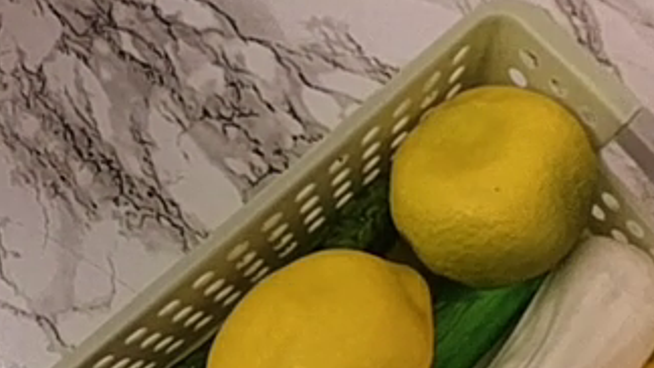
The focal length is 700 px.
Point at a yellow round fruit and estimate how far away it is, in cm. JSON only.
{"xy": [323, 352], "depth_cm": 20.4}
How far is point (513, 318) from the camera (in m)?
0.252
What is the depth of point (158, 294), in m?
0.217
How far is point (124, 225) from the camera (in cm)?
31.4
